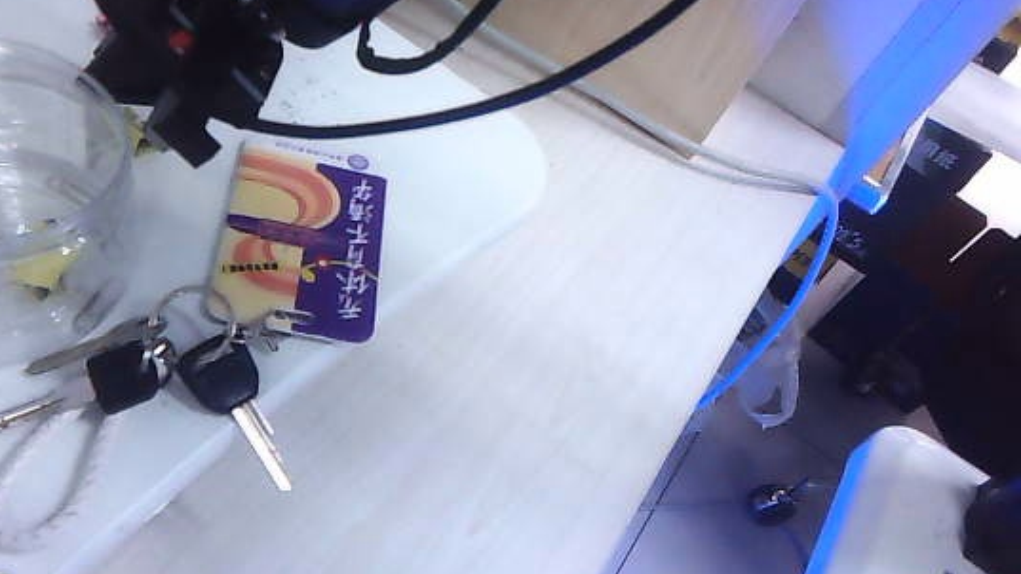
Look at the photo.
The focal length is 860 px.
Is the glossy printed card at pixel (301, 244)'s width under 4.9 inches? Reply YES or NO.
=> YES.
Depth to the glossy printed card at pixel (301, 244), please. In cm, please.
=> 37.7
